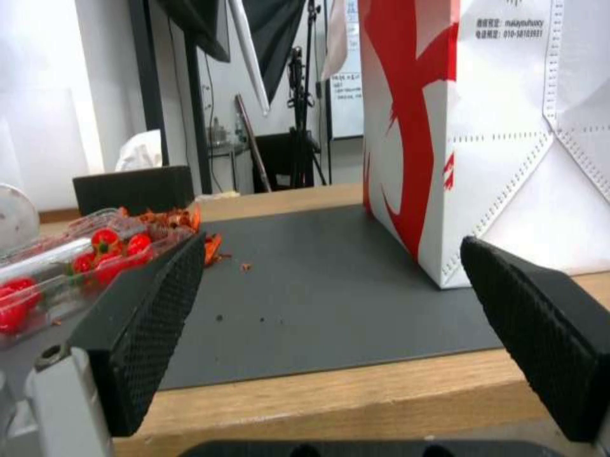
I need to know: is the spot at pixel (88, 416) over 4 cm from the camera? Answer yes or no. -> Yes.
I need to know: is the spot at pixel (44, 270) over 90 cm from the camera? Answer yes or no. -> No.
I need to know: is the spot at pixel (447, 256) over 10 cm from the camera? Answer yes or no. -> Yes.
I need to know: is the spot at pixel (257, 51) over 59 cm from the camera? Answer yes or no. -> Yes.
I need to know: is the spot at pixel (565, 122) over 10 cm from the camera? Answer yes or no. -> Yes.
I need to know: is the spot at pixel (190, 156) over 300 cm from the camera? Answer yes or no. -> No.
